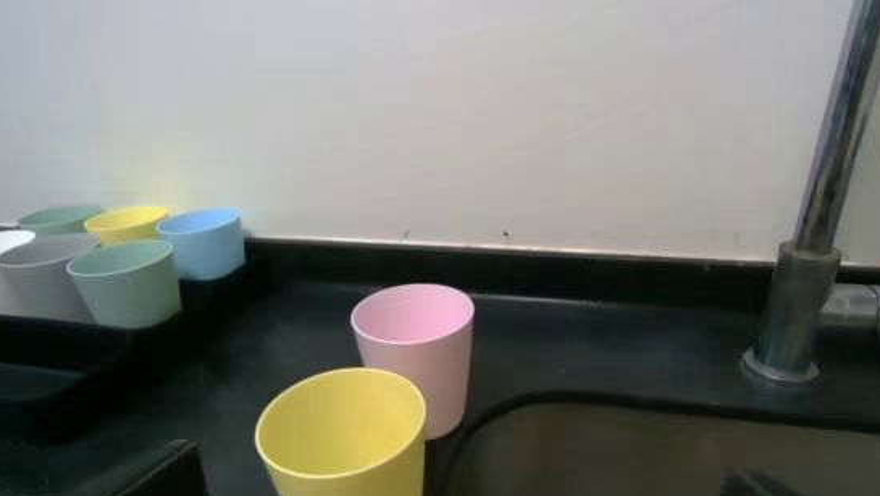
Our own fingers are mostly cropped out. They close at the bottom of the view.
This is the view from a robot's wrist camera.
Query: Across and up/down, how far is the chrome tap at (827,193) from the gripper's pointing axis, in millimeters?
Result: The alignment correction needed for the chrome tap at (827,193) in gripper coordinates is 239 millimeters right and 29 millimeters down.
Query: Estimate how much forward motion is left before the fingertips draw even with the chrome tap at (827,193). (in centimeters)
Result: I'd say 27.4 centimeters.
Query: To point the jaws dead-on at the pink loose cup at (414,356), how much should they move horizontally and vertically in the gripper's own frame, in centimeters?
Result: Move the gripper 2.9 centimeters left and 9.6 centimeters down.
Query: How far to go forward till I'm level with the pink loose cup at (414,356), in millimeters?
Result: 178 millimeters.
